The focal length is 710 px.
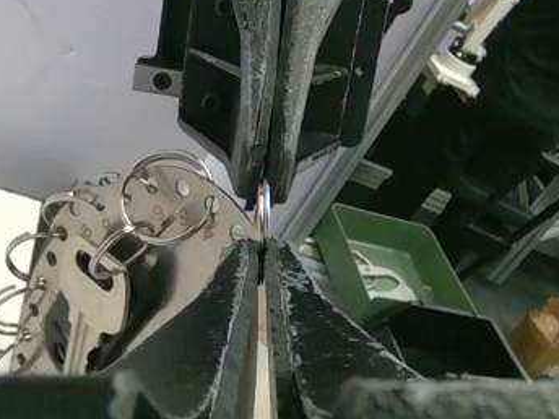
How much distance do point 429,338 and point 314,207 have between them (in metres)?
0.226

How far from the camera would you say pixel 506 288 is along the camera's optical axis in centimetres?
290.7

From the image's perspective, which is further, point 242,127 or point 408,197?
point 408,197

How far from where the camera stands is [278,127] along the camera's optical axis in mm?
160

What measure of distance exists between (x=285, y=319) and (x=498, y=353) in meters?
0.878

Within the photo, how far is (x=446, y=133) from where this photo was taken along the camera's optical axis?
2.062m

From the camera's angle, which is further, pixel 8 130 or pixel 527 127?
pixel 527 127

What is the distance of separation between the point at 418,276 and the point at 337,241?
174 millimetres

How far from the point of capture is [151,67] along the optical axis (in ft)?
0.763

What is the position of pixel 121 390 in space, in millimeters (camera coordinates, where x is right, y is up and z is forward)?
(-8, -9, 36)

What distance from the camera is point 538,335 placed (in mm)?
2529

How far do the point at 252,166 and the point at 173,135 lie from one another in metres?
0.699

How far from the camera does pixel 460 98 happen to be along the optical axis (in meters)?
2.011

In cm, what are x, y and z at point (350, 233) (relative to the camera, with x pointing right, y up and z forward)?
(10.6, -3.5, 107.5)

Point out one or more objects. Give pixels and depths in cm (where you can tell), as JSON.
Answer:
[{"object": "green bin", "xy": [379, 260], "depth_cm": 106.5}, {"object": "keyring", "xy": [122, 233]}]

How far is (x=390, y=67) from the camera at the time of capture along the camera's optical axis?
2.701 feet

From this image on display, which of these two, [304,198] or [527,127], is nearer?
[304,198]

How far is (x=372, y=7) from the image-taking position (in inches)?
8.71
